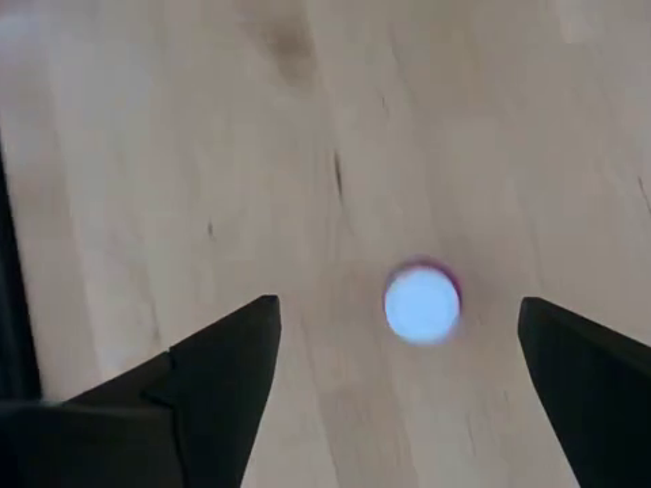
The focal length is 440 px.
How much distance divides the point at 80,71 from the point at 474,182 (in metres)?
0.273

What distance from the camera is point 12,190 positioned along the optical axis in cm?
32.3

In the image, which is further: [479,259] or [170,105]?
[170,105]

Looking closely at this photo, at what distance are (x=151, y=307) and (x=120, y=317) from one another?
24 mm

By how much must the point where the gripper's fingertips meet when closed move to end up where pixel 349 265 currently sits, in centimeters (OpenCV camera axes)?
(-0.5, -0.5, 15.6)

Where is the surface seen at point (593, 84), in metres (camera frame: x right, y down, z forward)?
(0.151, -0.090, 0.235)

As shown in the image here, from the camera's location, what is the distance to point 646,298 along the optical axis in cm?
22.5

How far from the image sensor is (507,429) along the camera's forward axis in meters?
0.240

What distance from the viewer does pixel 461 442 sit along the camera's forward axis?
0.805 feet

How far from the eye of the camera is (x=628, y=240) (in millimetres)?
228

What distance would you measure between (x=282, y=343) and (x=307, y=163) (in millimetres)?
111

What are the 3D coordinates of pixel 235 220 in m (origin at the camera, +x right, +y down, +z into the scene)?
(-0.056, -0.015, 0.282)

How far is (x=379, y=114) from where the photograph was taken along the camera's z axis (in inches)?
10.34

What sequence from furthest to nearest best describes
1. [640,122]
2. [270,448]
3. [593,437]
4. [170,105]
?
[170,105] > [270,448] > [640,122] > [593,437]

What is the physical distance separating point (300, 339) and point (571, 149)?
0.192 metres

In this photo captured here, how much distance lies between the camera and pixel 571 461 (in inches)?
3.22

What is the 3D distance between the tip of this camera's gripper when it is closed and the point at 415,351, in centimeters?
15.5

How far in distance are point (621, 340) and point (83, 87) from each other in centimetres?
34.4

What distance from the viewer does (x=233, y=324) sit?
8.8 centimetres

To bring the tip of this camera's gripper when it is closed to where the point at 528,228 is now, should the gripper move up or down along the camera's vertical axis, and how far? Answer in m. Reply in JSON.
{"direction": "up", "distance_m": 0.027}

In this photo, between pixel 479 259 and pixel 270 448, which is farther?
pixel 270 448

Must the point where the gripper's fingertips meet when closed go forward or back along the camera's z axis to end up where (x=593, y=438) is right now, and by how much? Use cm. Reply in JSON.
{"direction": "back", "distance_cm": 3.3}

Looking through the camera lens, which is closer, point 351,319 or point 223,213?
point 351,319

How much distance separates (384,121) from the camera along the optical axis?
0.859ft

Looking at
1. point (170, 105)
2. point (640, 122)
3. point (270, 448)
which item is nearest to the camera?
point (640, 122)

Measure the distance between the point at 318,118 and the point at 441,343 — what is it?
6.05 inches

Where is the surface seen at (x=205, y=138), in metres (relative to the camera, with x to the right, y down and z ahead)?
(-0.076, -0.067, 0.289)
